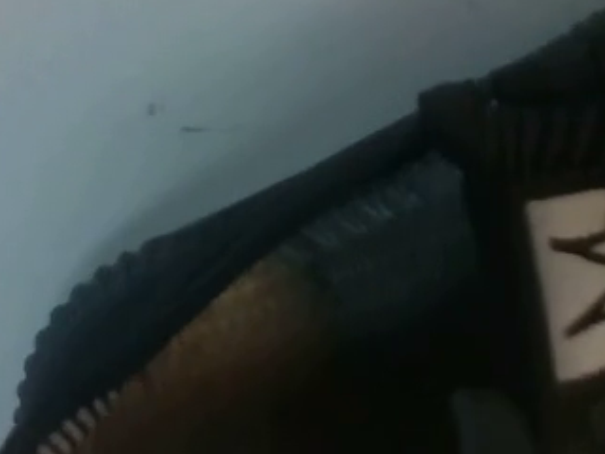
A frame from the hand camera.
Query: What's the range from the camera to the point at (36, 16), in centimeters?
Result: 28.6
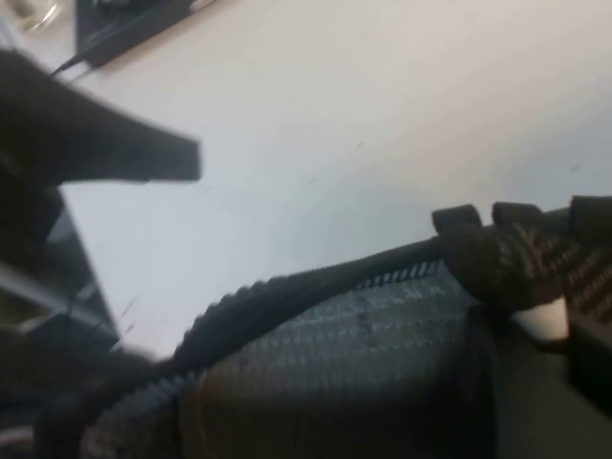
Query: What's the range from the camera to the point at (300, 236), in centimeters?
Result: 48.9
